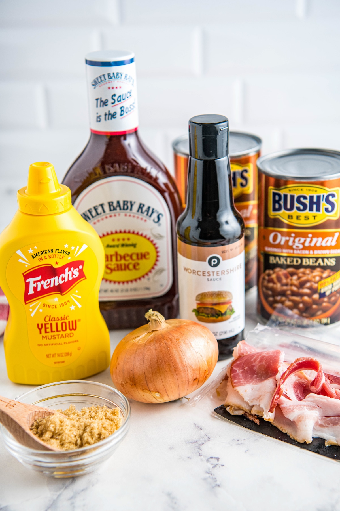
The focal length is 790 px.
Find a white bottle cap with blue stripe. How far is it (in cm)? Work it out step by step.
Position in the image: (111, 91)
Edge pixels: (108, 49), (114, 134)
Apparent size = sqrt((114 - 108)**2 + (134 - 49)**2) = 85 px
True size ~ 7.6 cm
Distance = focal length * true size / apparent size = 790 * 7.6 / 85 = 70.6 cm
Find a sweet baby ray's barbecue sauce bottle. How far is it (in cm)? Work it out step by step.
Position in the image: (126, 199)
Edge pixels: (104, 52), (144, 322)
Apparent size = sqrt((144 - 104)**2 + (322 - 52)**2) = 273 px
True size ~ 25.6 cm
Distance = focal length * true size / apparent size = 790 * 25.6 / 273 = 74.1 cm
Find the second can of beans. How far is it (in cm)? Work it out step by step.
Position in the image: (241, 188)
Edge pixels: (186, 136), (255, 284)
Apparent size = sqrt((255 - 186)**2 + (284 - 136)**2) = 163 px
True size ~ 16.3 cm
Distance = focal length * true size / apparent size = 790 * 16.3 / 163 = 79.0 cm
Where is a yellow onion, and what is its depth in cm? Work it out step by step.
Position in the image: (163, 359)
Edge pixels: (111, 377), (216, 342)
Apparent size = sqrt((216 - 111)**2 + (377 - 342)**2) = 111 px
True size ~ 9.2 cm
Distance = focal length * true size / apparent size = 790 * 9.2 / 111 = 65.5 cm
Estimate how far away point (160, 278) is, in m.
0.777
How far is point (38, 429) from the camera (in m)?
0.612
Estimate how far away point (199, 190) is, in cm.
68.2
